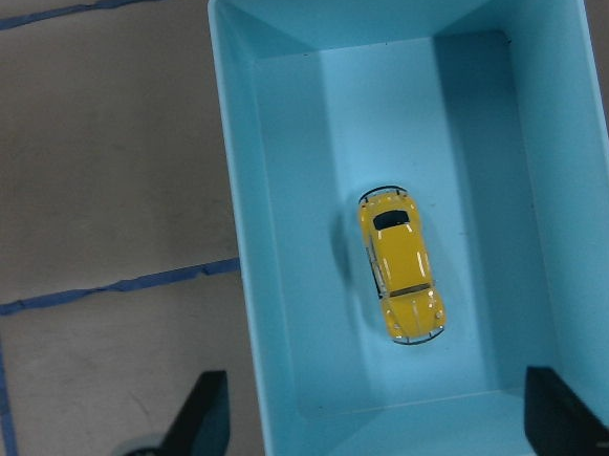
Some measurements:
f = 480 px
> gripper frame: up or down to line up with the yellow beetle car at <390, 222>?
Up.
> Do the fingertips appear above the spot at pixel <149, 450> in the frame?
Yep.
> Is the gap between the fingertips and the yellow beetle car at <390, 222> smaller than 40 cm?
Yep.
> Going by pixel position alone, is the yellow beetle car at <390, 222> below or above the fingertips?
Above.
